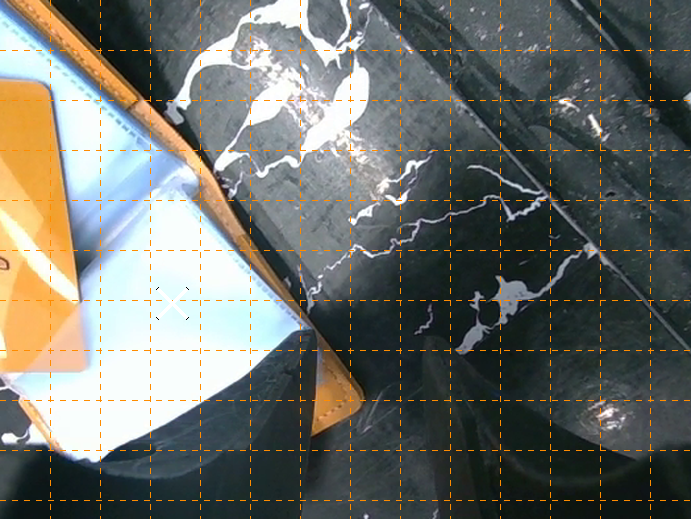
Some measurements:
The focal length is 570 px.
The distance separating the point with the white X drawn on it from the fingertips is 5 cm.
